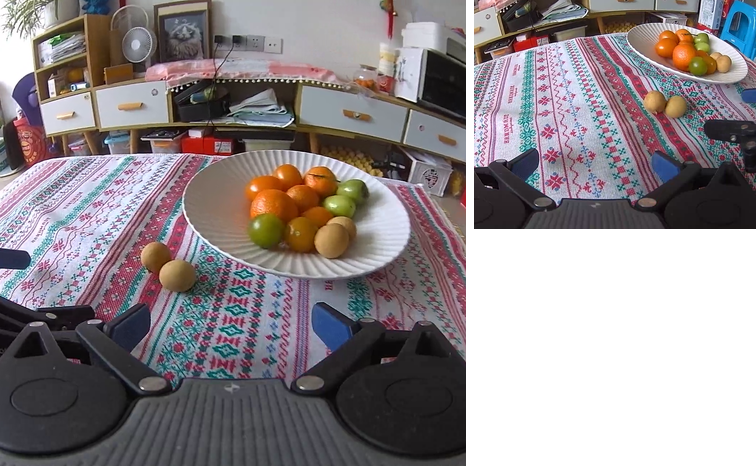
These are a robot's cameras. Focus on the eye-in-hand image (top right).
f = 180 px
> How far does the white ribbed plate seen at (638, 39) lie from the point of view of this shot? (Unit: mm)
Around 280 mm.
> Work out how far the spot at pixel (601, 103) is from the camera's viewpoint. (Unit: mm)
It's about 202 mm away.
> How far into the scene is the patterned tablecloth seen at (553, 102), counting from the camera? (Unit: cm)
Close to 20.8 cm.
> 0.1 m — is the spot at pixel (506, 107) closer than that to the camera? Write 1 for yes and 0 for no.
0
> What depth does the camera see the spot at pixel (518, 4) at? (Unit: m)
Roughly 0.724 m.
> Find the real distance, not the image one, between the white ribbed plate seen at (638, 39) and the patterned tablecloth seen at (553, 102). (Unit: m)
Around 0.178 m.
